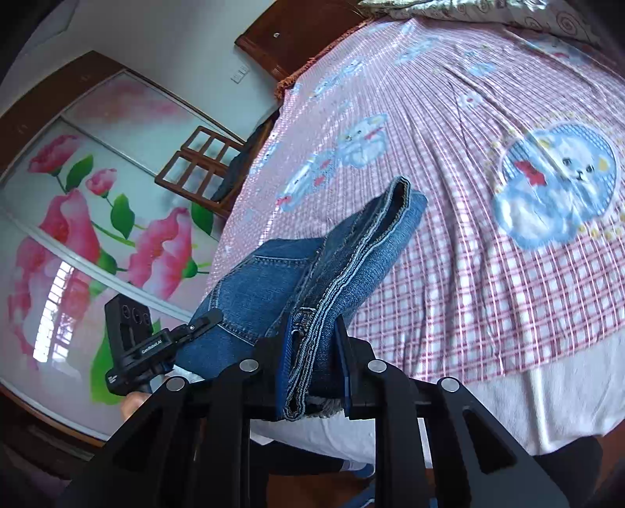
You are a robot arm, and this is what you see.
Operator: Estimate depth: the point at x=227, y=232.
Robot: 654 millimetres.
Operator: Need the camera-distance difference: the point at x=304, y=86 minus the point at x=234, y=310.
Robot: 680 millimetres.
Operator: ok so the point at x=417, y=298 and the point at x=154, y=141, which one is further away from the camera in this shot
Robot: The point at x=154, y=141.
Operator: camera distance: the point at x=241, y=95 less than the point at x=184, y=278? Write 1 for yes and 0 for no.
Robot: 0
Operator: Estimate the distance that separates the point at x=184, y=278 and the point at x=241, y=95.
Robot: 1479 millimetres.
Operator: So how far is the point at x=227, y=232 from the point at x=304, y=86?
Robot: 835 millimetres.
